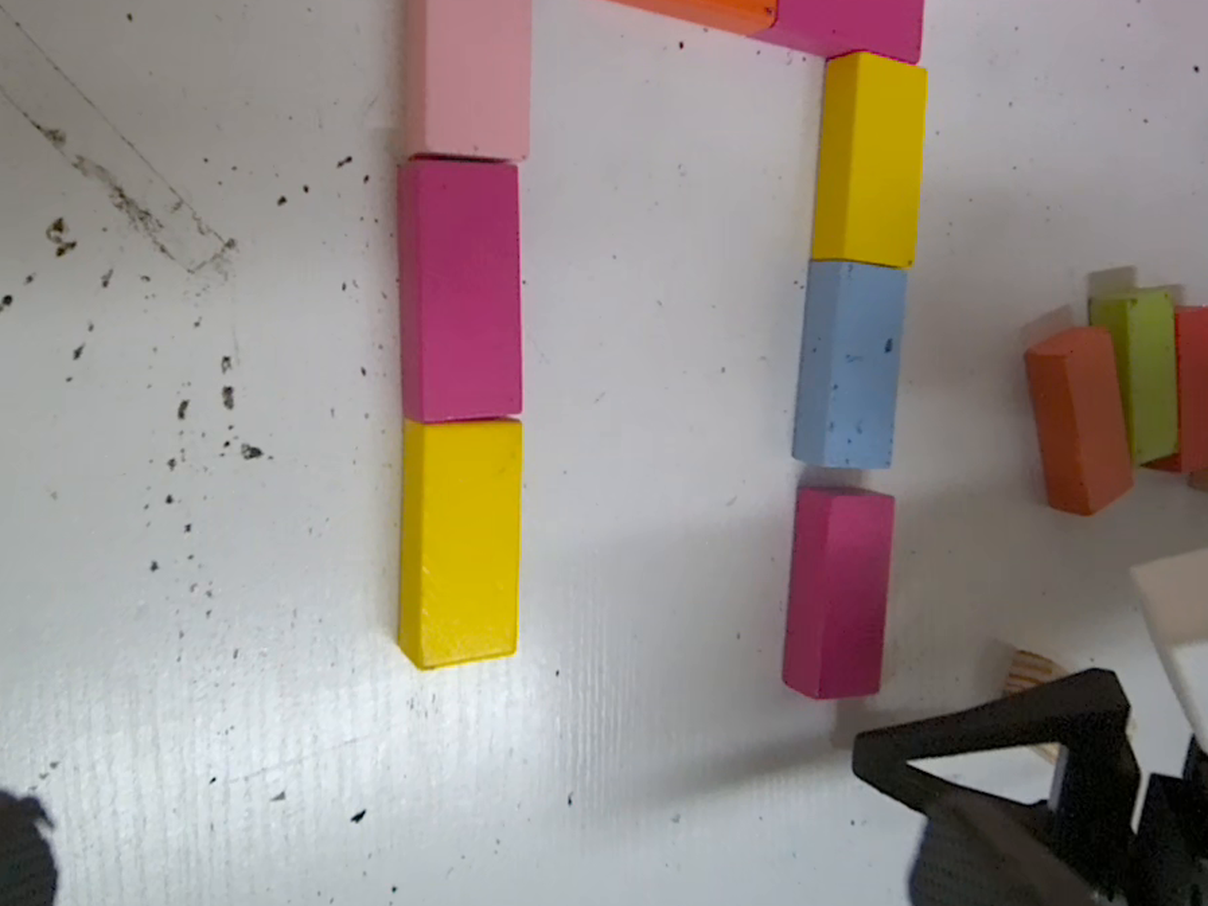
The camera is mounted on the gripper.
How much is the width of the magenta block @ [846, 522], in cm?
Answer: About 3.1 centimeters.
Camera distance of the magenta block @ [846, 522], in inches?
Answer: About 11.0 inches.
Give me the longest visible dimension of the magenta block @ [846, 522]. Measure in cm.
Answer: About 6.1 centimeters.
